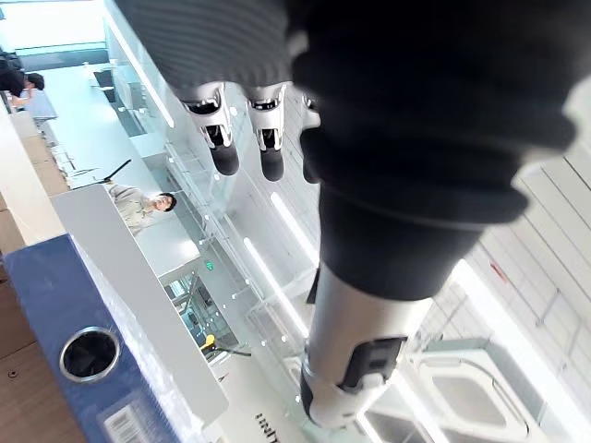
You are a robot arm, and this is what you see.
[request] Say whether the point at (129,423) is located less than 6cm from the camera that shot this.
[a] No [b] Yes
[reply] a
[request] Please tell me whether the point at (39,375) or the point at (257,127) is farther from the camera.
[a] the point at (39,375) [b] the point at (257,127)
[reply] a
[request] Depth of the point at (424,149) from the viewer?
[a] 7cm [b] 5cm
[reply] b
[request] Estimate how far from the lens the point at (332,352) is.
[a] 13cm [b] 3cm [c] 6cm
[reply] c
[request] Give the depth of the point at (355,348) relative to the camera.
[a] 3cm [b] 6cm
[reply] b
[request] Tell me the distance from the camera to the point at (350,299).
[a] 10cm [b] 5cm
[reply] b
